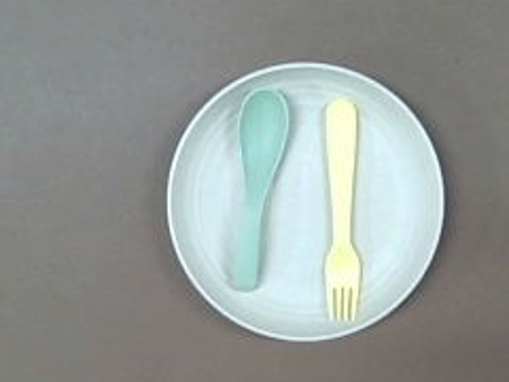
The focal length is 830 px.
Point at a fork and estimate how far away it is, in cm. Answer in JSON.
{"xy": [342, 115], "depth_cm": 59.1}
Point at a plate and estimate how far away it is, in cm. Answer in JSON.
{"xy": [399, 181], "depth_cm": 60.5}
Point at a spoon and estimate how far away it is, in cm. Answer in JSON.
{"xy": [261, 126], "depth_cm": 58.8}
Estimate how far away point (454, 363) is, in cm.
63.4
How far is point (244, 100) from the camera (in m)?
0.595
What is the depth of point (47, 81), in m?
0.600
